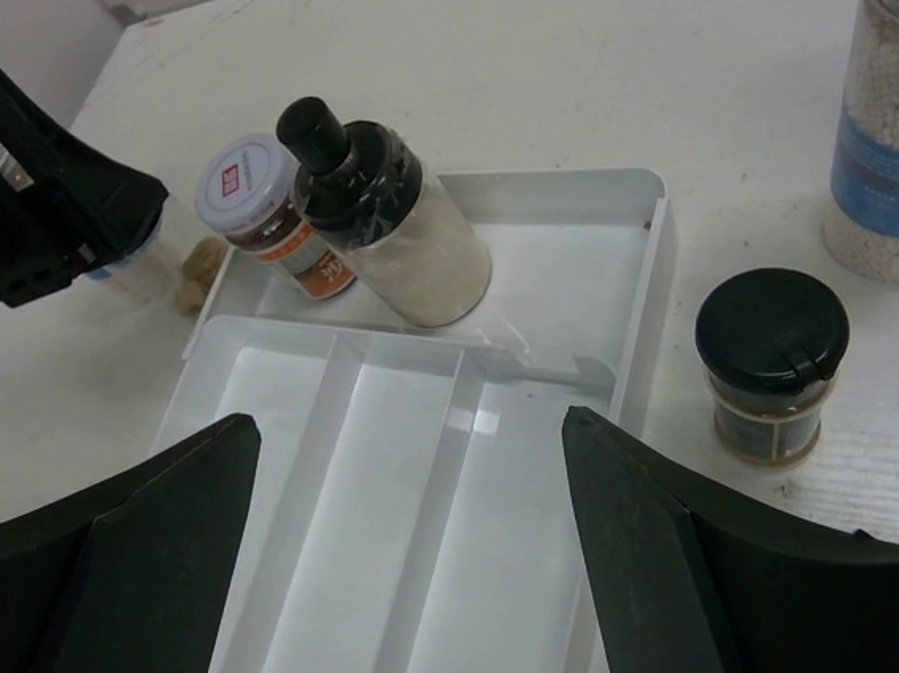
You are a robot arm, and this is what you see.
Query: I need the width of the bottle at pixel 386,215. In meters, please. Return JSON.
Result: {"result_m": 0.056}
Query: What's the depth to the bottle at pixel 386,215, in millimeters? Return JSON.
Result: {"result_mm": 280}
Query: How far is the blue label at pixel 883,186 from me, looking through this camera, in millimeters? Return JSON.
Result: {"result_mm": 221}
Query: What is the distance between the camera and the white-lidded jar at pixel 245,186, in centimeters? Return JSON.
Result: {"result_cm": 33.7}
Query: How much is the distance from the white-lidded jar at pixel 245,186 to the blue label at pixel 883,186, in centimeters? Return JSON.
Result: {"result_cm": 28.9}
